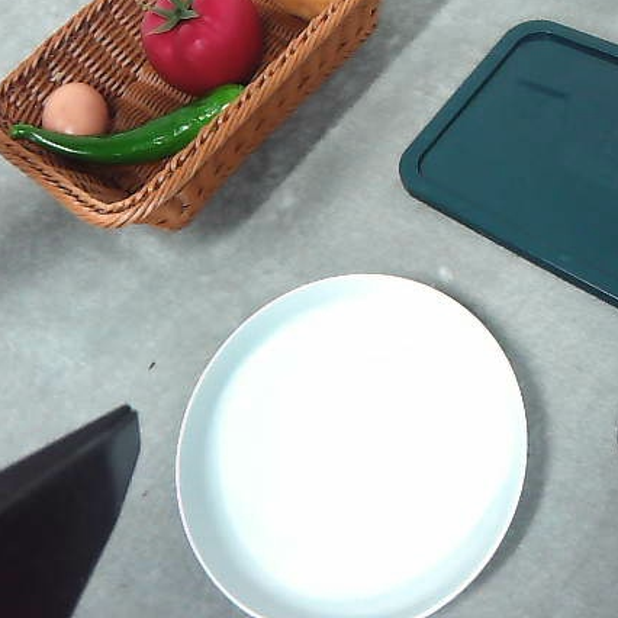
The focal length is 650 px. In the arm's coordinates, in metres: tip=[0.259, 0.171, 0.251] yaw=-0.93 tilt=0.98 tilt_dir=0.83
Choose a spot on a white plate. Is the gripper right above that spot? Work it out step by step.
White plate: at (351, 444)
Going straight down, the gripper lands at: (504, 593)
Gap right in the picture ≈ -0.072 m
Gap up in the picture ≈ 0.071 m
Picture right, in the arm's axes = (cos(yaw), sin(yaw)) = (cos(-0.93), sin(-0.93)) = (0.598, -0.802)
Picture up, in the arm's axes = (-sin(yaw), cos(yaw)) = (0.802, 0.598)
Move = gap right * picture right + gap up * picture up = -0.072 * (0.598, -0.802) + 0.071 * (0.802, 0.598) = (0.014, 0.100) m
Goal = tip + move = (0.259, 0.171) + (0.014, 0.100) = (0.273, 0.271) m
Length of the move = sqrt(0.014^2 + 0.100^2) = 0.101 m
Lined up (within 0.02 m)? 0.101 >= 0.02, so no
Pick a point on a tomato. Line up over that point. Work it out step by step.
Tomato: at (203, 32)
Going straight down, the gripper lands at: (504, 593)
Gap right in the picture ≈ -0.155 m
Gap up in the picture ≈ 0.327 m
Picture right, in the arm's axes = (cos(yaw), sin(yaw)) = (cos(-0.93), sin(-0.93)) = (0.598, -0.802)
Picture up, in the arm's axes = (-sin(yaw), cos(yaw)) = (0.802, 0.598)
Move = gap right * picture right + gap up * picture up = -0.155 * (0.598, -0.802) + 0.327 * (0.802, 0.598) = (0.170, 0.320) m
Goal = tip + move = (0.259, 0.171) + (0.170, 0.320) = (0.429, 0.491) m
Length of the move = sqrt(0.170^2 + 0.320^2) = 0.362 m
Lined up before moving (within 0.02 m)? 0.362 >= 0.02, so no
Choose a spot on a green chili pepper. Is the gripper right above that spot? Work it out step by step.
Green chili pepper: at (129, 139)
Going straight down, the gripper lands at: (504, 593)
Gap right in the picture ≈ -0.221 m
Gap up in the picture ≈ 0.279 m
Picture right, in the arm's axes = (cos(yaw), sin(yaw)) = (cos(-0.93), sin(-0.93)) = (0.598, -0.802)
Picture up, in the arm's axes = (-sin(yaw), cos(yaw)) = (0.802, 0.598)
Move = gap right * picture right + gap up * picture up = -0.221 * (0.598, -0.802) + 0.279 * (0.802, 0.598) = (0.092, 0.344) m
Goal = tip + move = (0.259, 0.171) + (0.092, 0.344) = (0.351, 0.515) m
Length of the move = sqrt(0.092^2 + 0.344^2) = 0.356 m
Lined up (within 0.02 m)? 0.356 >= 0.02, so no
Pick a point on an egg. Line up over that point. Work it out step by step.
Egg: at (76, 109)
Going straight down, the gripper lands at: (504, 593)
Gap right in the picture ≈ -0.263 m
Gap up in the picture ≈ 0.307 m
Picture right, in the arm's axes = (cos(yaw), sin(yaw)) = (cos(-0.93), sin(-0.93)) = (0.598, -0.802)
Picture up, in the arm's axes = (-sin(yaw), cos(yaw)) = (0.802, 0.598)
Move = gap right * picture right + gap up * picture up = -0.263 * (0.598, -0.802) + 0.307 * (0.802, 0.598) = (0.089, 0.395) m
Goal = tip + move = (0.259, 0.171) + (0.089, 0.395) = (0.348, 0.566) m
Length of the move = sqrt(0.089^2 + 0.395^2) = 0.405 m
Lined up before moving (within 0.02 m)? 0.405 >= 0.02, so no
